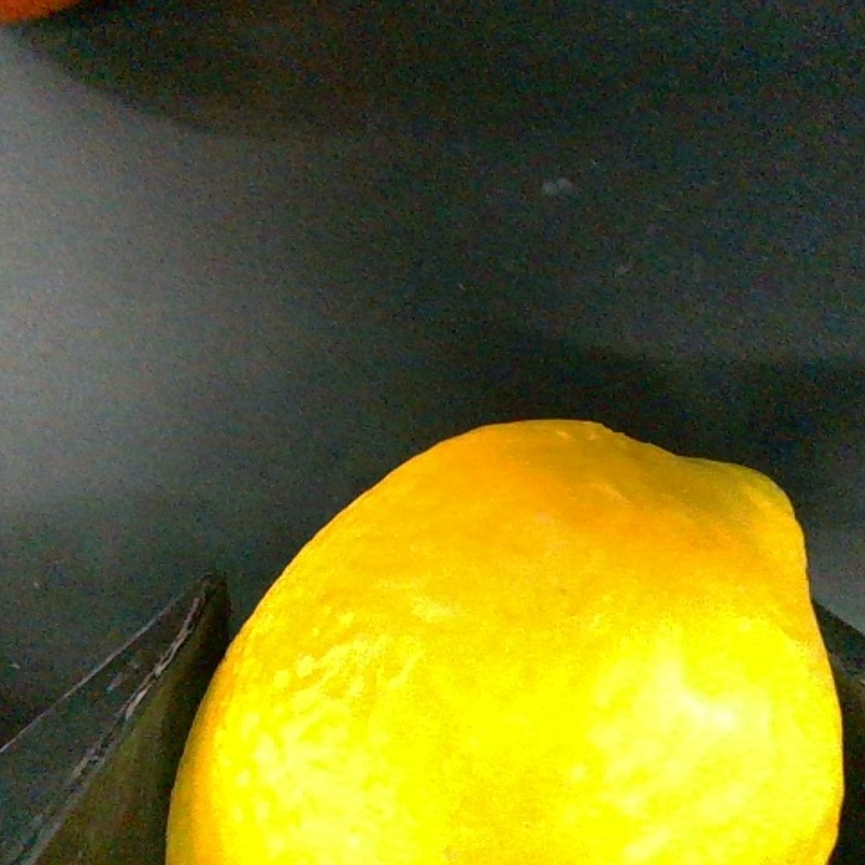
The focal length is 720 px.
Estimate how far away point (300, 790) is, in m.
0.061
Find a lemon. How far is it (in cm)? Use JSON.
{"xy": [512, 669], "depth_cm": 6.0}
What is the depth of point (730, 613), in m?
0.062
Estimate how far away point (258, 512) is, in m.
0.122
